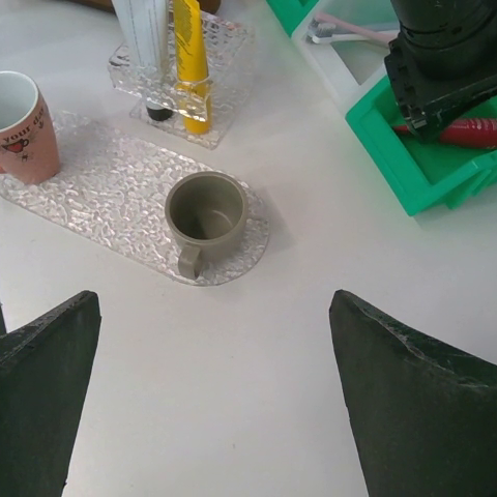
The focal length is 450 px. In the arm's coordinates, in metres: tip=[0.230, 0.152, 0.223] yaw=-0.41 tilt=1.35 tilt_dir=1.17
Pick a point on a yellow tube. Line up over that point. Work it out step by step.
Yellow tube: pixel (193, 41)
Spot straight below the gripper: (228, 394)
Error right in the image ≈ -0.022 m
Error up in the image ≈ 0.249 m
Image right, in the arm's axes = (cos(yaw), sin(yaw)) = (cos(-0.41), sin(-0.41)) = (0.917, -0.399)
Image up, in the arm's axes = (-sin(yaw), cos(yaw)) = (0.399, 0.917)
Move = error right * image right + error up * image up = -0.022 * (0.917, -0.399) + 0.249 * (0.399, 0.917) = (0.079, 0.237) m
New position = tip + move = (0.230, 0.152) + (0.079, 0.237) = (0.309, 0.389) m
Length of the move = sqrt(0.079^2 + 0.237^2) = 0.250 m
Lined up before the move (within 0.02 m)? 0.250 >= 0.02, so no
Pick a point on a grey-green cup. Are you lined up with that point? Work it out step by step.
Grey-green cup: pixel (205, 206)
Spot straight below the gripper: (228, 394)
Error right in the image ≈ -0.018 m
Error up in the image ≈ 0.156 m
Image right, in the arm's axes = (cos(yaw), sin(yaw)) = (cos(-0.41), sin(-0.41)) = (0.917, -0.399)
Image up, in the arm's axes = (-sin(yaw), cos(yaw)) = (0.399, 0.917)
Move = error right * image right + error up * image up = -0.018 * (0.917, -0.399) + 0.156 * (0.399, 0.917) = (0.046, 0.150) m
New position = tip + move = (0.230, 0.152) + (0.046, 0.150) = (0.276, 0.302) m
Length of the move = sqrt(0.046^2 + 0.150^2) = 0.157 m
Lined up (within 0.02 m)? 0.157 >= 0.02, so no
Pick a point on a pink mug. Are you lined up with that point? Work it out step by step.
Pink mug: pixel (1, 111)
Spot straight below the gripper: (228, 394)
Error right in the image ≈ -0.194 m
Error up in the image ≈ 0.228 m
Image right, in the arm's axes = (cos(yaw), sin(yaw)) = (cos(-0.41), sin(-0.41)) = (0.917, -0.399)
Image up, in the arm's axes = (-sin(yaw), cos(yaw)) = (0.399, 0.917)
Move = error right * image right + error up * image up = -0.194 * (0.917, -0.399) + 0.228 * (0.399, 0.917) = (-0.087, 0.286) m
New position = tip + move = (0.230, 0.152) + (-0.087, 0.286) = (0.143, 0.438) m
Length of the move = sqrt((-0.087)^2 + 0.286^2) = 0.299 m
Lined up (within 0.02 m)? 0.299 >= 0.02, so no
